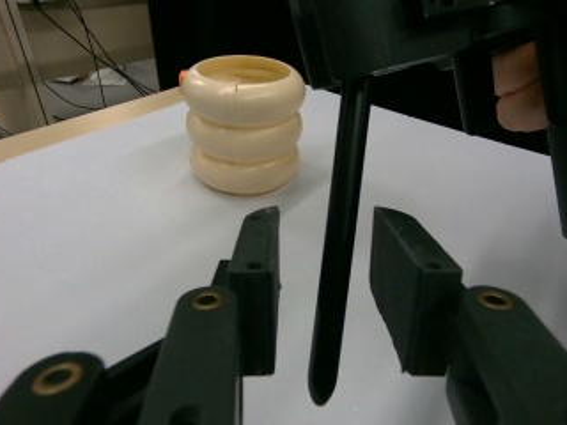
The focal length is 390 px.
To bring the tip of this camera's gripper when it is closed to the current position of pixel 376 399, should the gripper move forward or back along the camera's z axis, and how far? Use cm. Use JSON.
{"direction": "forward", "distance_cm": 8.9}

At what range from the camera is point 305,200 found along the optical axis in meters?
0.35

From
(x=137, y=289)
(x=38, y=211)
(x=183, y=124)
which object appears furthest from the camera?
(x=183, y=124)

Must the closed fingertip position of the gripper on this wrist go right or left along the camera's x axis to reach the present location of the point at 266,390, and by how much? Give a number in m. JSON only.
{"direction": "left", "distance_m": 0.022}

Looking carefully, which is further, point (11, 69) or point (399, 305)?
point (11, 69)

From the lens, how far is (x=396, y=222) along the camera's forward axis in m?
0.10

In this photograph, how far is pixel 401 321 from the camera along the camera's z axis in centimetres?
8.3

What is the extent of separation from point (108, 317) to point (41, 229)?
0.11 m

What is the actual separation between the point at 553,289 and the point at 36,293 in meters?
0.36

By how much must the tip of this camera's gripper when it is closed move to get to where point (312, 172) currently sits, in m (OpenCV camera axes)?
(0.016, -0.048, 0.274)

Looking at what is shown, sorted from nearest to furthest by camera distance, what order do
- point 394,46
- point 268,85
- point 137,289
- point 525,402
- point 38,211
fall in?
point 525,402 → point 394,46 → point 137,289 → point 268,85 → point 38,211

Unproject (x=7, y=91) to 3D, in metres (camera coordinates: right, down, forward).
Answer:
(-1.096, -0.483, 1.555)

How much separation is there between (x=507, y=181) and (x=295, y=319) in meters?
0.29

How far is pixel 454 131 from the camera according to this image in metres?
0.49

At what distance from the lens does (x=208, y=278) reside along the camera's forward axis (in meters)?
0.27

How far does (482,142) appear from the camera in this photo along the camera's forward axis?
468 millimetres

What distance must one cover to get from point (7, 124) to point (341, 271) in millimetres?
2157

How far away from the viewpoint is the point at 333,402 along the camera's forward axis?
0.657 feet

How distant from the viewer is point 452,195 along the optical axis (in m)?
0.37

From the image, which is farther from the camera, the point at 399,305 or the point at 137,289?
the point at 137,289

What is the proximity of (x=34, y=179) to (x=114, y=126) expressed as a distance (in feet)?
0.41

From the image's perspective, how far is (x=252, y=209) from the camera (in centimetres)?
33.2

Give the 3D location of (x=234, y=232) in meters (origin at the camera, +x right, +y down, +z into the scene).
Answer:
(-0.038, 0.016, 0.307)

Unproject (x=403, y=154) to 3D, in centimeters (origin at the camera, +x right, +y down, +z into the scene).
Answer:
(13.5, -6.5, 42.9)

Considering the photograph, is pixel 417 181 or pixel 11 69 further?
pixel 11 69

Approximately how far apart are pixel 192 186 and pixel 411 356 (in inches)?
11.92

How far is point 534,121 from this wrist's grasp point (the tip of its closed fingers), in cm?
10.1
